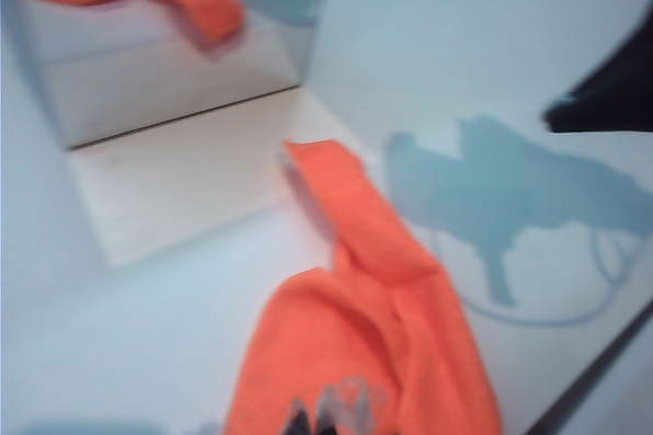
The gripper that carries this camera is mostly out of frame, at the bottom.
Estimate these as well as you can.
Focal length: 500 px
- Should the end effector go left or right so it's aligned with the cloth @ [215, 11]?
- Left
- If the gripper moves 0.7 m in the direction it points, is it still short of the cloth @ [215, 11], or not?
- No
